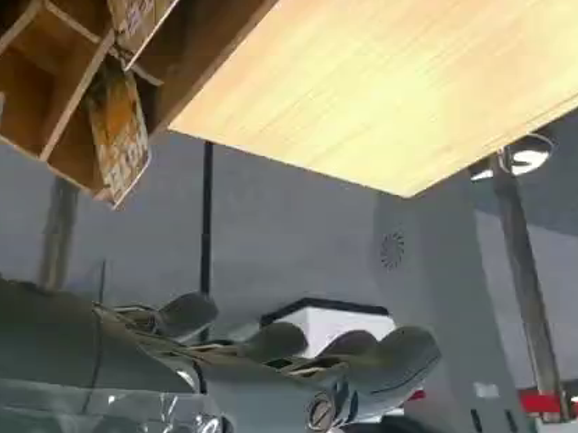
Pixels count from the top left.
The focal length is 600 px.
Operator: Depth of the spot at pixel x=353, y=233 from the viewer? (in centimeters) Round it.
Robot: 269
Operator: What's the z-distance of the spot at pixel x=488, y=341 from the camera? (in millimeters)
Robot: 1350
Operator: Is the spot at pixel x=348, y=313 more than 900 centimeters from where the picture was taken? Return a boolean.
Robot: False
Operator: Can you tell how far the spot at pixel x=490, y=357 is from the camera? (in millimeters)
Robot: 1333
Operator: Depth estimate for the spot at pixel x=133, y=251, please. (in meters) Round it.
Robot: 2.72
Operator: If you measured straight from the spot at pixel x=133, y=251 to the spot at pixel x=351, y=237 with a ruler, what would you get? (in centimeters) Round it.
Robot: 99
